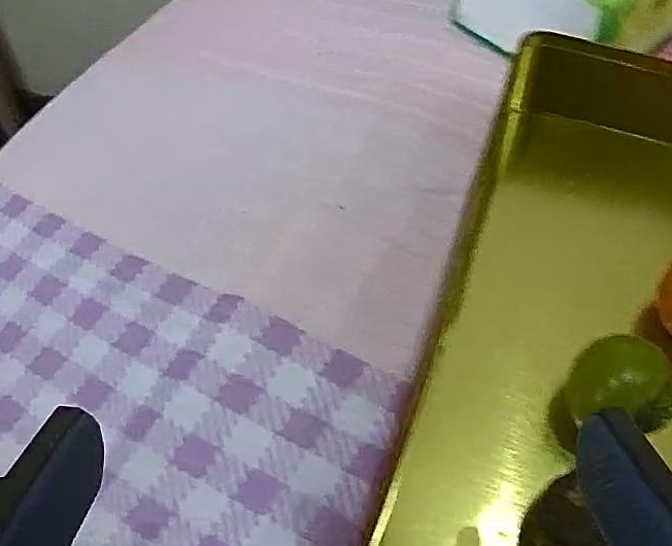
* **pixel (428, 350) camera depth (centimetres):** 17
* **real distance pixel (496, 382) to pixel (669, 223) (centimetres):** 11
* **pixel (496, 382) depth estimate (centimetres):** 22
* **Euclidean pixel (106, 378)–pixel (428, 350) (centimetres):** 12
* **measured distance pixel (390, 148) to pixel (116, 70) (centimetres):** 17
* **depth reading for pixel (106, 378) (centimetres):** 23
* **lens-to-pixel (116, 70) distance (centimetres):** 34
